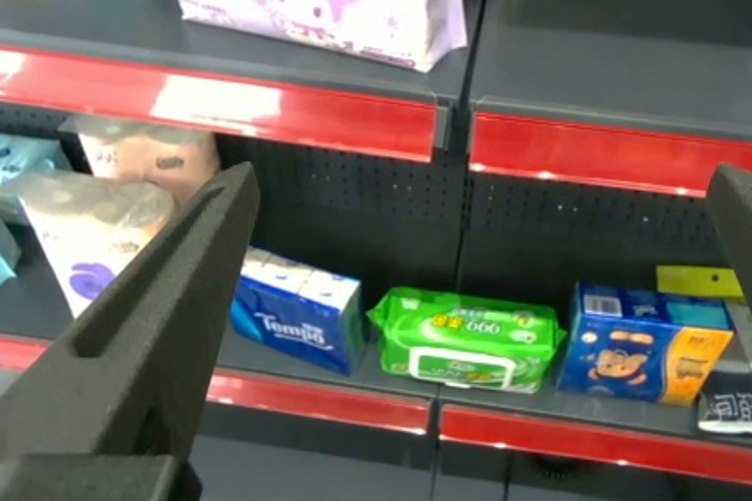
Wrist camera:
<question>In the real world, how wide is the tissue pack at pixel x=648, y=342?</question>
<answer>15.8 cm</answer>
<question>how far away is the tissue pack at pixel x=648, y=342 from the camera in this shot</question>
<answer>60.8 cm</answer>
